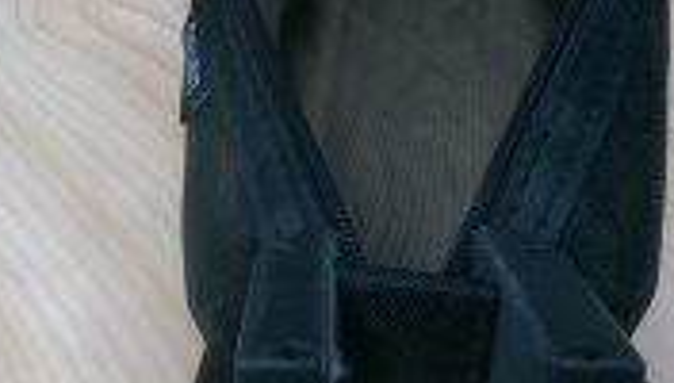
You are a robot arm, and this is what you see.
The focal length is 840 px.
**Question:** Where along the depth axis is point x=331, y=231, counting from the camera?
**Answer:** Approximately 98 millimetres.

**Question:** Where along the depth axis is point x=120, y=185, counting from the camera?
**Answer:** Approximately 219 millimetres.

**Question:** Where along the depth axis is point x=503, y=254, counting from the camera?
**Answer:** Approximately 93 millimetres.

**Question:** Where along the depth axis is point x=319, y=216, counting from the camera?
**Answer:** Approximately 101 millimetres.

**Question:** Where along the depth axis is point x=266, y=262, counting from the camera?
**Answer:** Approximately 93 millimetres.

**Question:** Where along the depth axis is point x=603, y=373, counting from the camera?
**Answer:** Approximately 73 millimetres.

